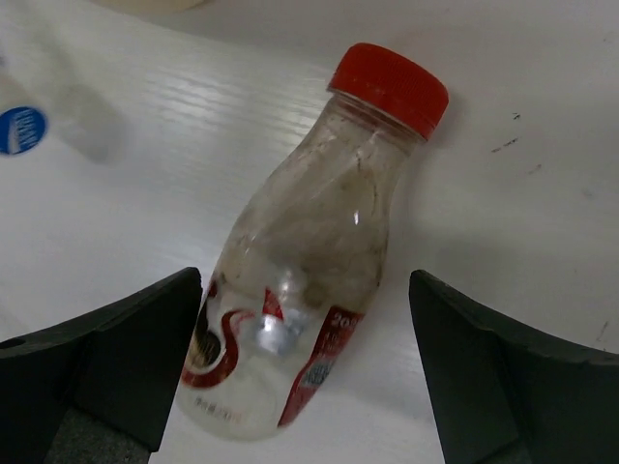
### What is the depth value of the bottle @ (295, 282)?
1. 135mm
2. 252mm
1

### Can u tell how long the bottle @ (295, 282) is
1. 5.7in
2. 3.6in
1

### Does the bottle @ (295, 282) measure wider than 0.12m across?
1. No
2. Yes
1

